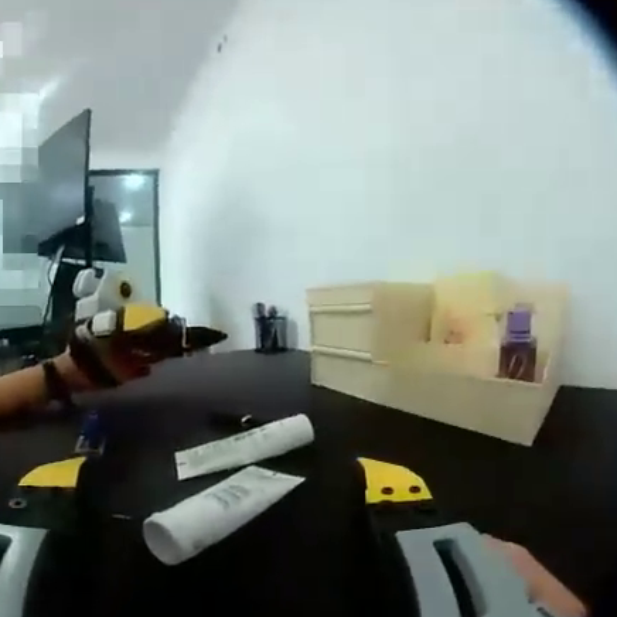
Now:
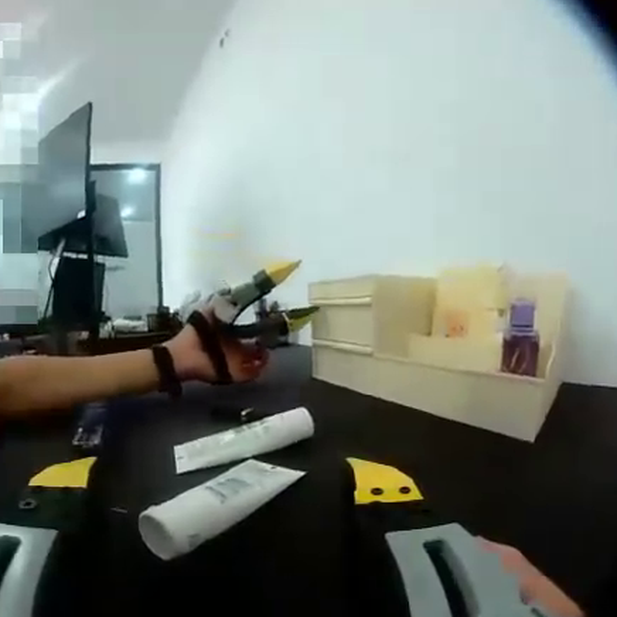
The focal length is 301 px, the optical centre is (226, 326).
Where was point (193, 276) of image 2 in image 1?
[191, 282]
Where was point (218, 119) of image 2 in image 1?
[217, 125]
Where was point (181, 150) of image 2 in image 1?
[180, 156]
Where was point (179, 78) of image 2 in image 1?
[178, 83]
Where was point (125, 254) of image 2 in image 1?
[123, 259]
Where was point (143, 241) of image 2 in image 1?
[141, 246]
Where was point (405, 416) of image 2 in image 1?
[404, 422]
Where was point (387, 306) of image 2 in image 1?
[385, 312]
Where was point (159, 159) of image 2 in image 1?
[158, 164]
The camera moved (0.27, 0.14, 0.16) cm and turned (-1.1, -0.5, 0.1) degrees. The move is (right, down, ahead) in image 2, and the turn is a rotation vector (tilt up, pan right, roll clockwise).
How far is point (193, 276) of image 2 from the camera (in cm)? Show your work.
Same point in image 1: (191, 282)
Lens distortion: small
Corrected for the turn = (191, 282) rotated by (1.1, 0.5, -0.1) degrees = (193, 276)
Parallax in x = 193 - 193 = 0 px, too small to triangulate
Depth ~ 174.6 cm
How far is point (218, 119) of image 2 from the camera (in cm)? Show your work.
Same point in image 1: (217, 125)
Lens distortion: too large to triangulate
Depth ~ 121.7 cm
